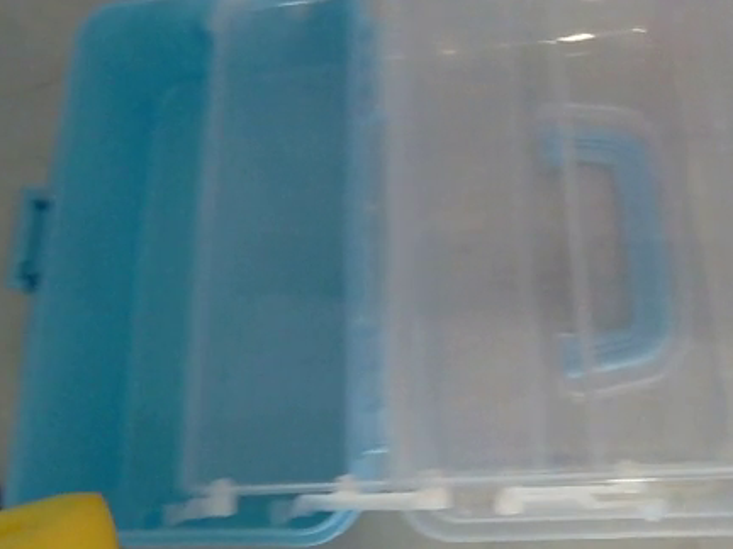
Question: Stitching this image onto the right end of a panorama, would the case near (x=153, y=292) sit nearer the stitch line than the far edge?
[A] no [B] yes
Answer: [B] yes

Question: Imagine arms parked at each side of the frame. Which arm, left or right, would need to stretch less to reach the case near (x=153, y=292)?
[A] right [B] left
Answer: [B] left

